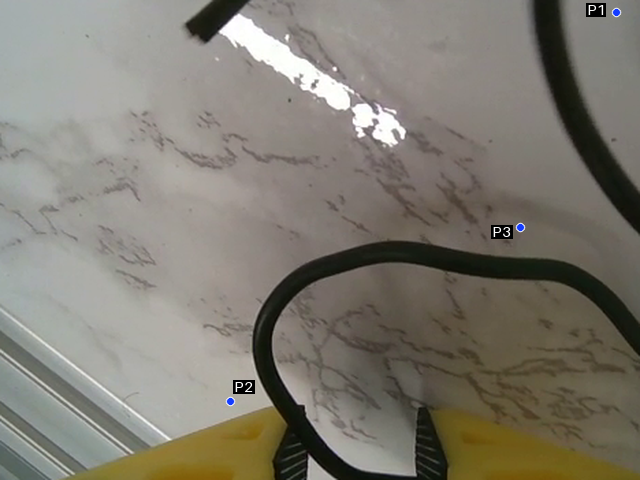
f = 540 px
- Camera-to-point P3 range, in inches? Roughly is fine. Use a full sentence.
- Point P3 has a depth from the camera of 3 inches.
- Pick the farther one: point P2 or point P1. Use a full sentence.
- Between point P1 and point P2, the one that lies farther from the camera is point P2.
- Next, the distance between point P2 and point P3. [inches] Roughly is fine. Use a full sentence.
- The actual distance between point P2 and point P3 is close to 3 inches.
